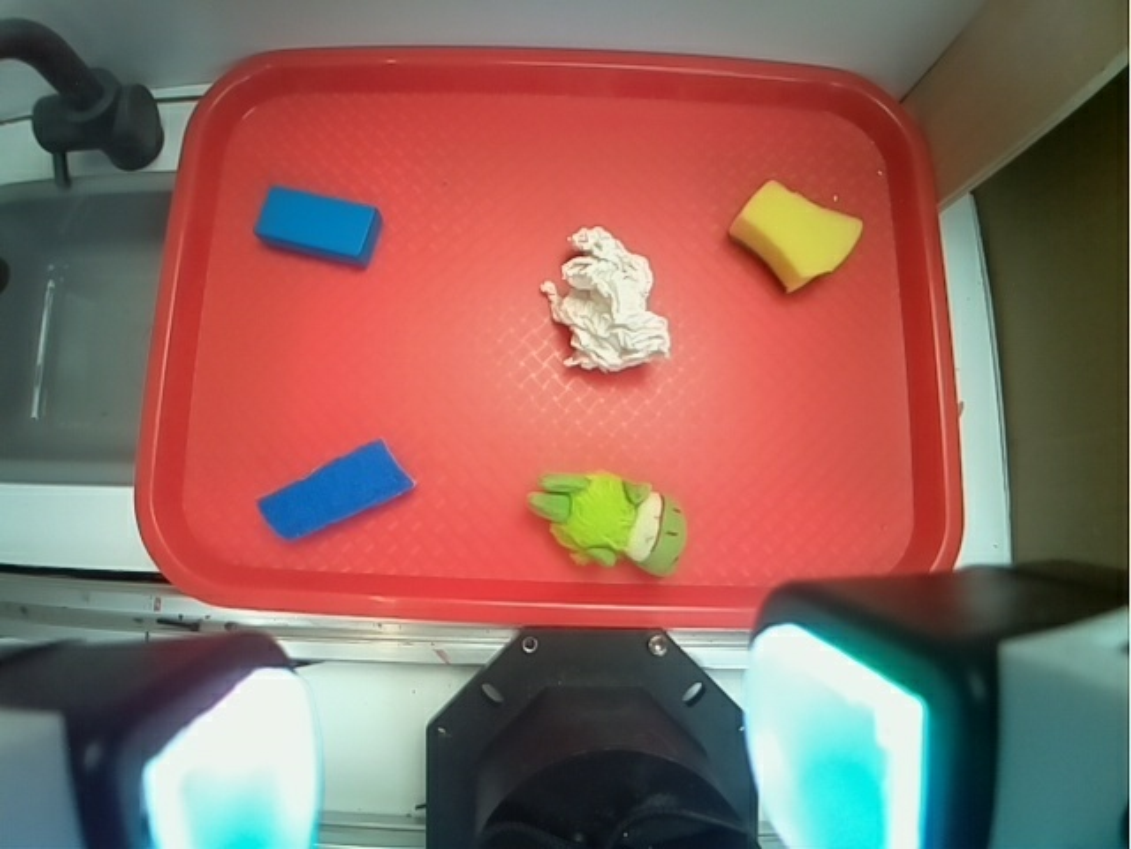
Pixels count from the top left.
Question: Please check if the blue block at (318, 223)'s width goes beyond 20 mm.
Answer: Yep.

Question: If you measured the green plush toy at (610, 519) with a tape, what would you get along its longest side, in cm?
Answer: 7.2 cm.

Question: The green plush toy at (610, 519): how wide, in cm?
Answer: 4.1 cm.

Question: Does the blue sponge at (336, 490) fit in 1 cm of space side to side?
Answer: Nope.

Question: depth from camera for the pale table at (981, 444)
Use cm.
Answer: 29.7 cm.

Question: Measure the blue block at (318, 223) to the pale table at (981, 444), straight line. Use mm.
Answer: 366 mm.

